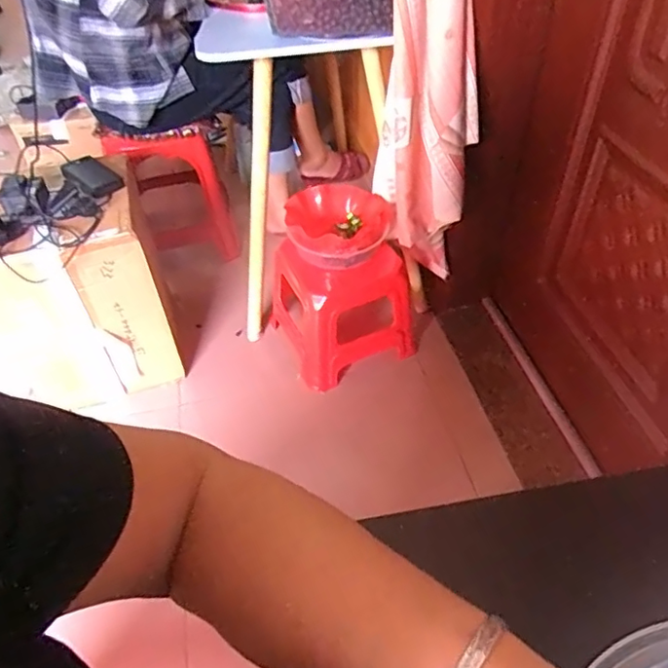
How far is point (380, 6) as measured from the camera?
1068 millimetres

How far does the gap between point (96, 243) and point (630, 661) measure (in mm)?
1079

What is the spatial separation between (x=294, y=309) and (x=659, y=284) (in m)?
0.922

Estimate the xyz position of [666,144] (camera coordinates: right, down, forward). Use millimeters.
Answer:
(520, -297, 870)

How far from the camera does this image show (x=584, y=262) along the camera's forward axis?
1.120 metres

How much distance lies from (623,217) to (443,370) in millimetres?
580

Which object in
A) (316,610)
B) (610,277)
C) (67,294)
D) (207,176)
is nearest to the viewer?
(316,610)

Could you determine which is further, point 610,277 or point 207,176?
point 207,176

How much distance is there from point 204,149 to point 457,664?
152.4cm

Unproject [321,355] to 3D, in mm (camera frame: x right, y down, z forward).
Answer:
(-29, 52, 1373)

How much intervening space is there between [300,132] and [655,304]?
1.075 metres

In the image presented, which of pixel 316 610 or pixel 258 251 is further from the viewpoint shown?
pixel 258 251

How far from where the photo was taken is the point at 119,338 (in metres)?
1.298

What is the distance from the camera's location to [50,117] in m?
1.786

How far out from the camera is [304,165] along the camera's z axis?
5.871 feet

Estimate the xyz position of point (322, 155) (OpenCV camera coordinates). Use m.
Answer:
(-0.035, -0.558, 1.749)

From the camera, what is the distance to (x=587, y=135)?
1090mm

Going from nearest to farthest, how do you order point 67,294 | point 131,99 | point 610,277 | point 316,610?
point 316,610 → point 610,277 → point 67,294 → point 131,99

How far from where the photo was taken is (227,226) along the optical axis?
1.765m

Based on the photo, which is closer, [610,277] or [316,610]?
[316,610]

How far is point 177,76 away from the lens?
130.4 centimetres

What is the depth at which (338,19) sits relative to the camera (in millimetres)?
1091

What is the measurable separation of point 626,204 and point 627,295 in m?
0.165
